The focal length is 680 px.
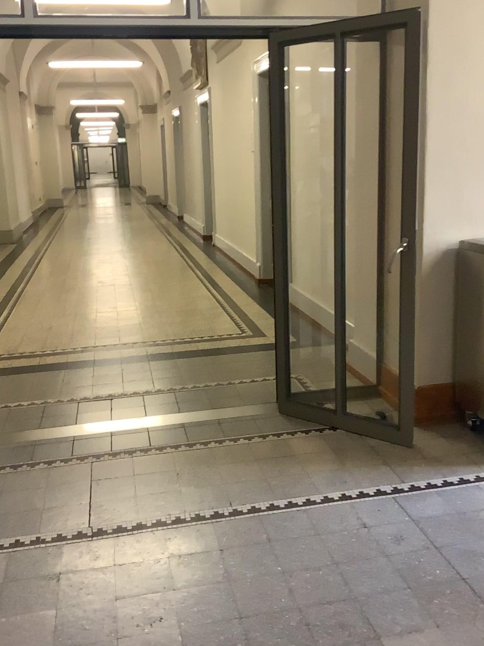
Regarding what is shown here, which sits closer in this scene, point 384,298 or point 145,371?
point 384,298

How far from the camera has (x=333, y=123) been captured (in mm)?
3822

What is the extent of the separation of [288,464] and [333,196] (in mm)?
1509

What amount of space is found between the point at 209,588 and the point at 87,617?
0.42m

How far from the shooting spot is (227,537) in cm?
273

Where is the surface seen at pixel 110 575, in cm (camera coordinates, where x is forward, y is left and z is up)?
(252, 48, -92)

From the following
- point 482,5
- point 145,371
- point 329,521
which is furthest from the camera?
point 145,371

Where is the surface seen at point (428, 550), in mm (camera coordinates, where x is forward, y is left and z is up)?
(2597, -703, -854)

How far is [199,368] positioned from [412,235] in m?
2.06

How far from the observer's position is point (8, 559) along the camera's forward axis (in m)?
2.63

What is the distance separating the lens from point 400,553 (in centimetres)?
259

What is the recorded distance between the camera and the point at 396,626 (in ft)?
7.23

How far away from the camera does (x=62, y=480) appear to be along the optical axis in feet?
10.6

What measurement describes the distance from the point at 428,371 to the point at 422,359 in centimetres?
9

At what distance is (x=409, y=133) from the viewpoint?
10.3ft

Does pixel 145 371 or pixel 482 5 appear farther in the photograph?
pixel 145 371

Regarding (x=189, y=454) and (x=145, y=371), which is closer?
(x=189, y=454)

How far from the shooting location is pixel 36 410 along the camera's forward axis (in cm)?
412

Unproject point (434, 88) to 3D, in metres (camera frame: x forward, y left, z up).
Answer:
(3.36, -0.98, 1.19)

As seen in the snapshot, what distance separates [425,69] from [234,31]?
39.3 inches

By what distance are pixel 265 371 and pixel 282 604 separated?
2.44 m

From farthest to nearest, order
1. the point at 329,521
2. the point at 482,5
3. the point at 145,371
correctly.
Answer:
the point at 145,371
the point at 482,5
the point at 329,521

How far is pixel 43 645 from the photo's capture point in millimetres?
2186
